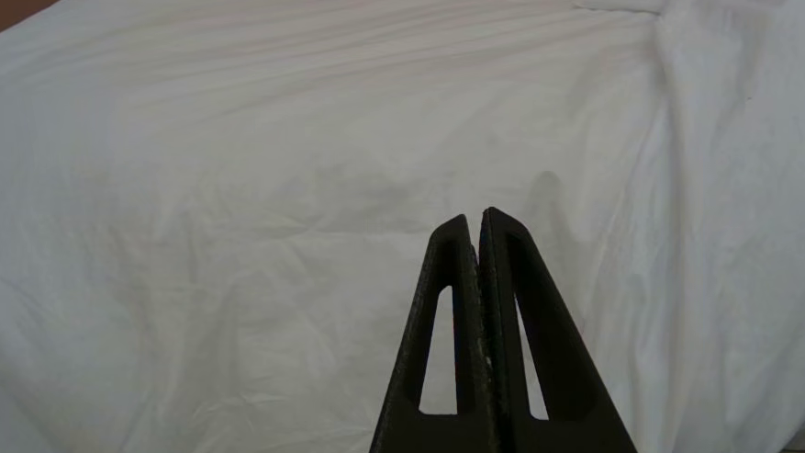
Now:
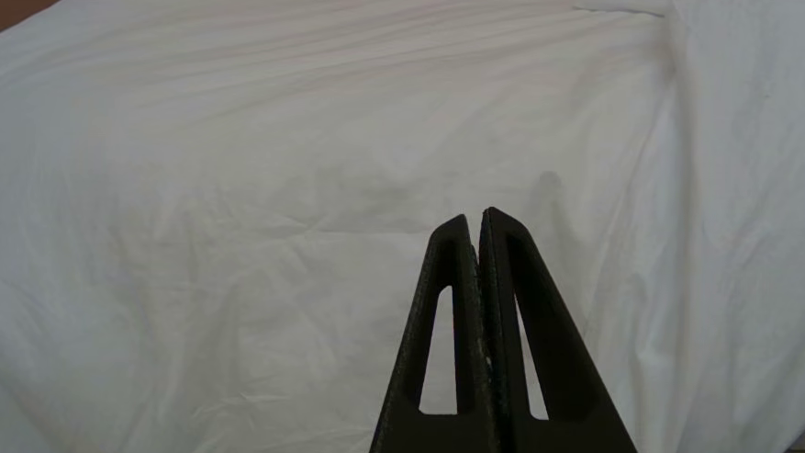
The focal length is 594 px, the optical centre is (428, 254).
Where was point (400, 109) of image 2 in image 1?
[399, 110]
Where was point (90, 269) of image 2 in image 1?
[90, 269]
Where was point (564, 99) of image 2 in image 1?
[564, 99]
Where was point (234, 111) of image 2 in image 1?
[234, 112]
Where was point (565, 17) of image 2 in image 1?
[565, 17]
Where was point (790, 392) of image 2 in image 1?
[789, 392]
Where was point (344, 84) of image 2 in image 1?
[344, 84]
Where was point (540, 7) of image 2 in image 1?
[539, 7]
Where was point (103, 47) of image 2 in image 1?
[103, 47]
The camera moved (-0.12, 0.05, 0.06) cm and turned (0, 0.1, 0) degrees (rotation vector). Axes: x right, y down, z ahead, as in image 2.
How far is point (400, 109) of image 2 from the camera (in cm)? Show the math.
In image 1: (399, 110)
Lens distortion: small
Corrected for the turn = (399, 110) rotated by (0, -0.1, 0) degrees = (398, 110)
Disparity in x = 398 − 400 = -2 px, too small to triangulate
Estimated depth ≈ 49.4 cm
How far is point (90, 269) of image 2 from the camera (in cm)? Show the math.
In image 1: (90, 269)
Lens distortion: small
Corrected for the turn = (90, 269) rotated by (0, -0.1, 0) degrees = (89, 269)
Disparity in x = 89 − 90 = -1 px, too small to triangulate
Estimated depth ≈ 48.9 cm
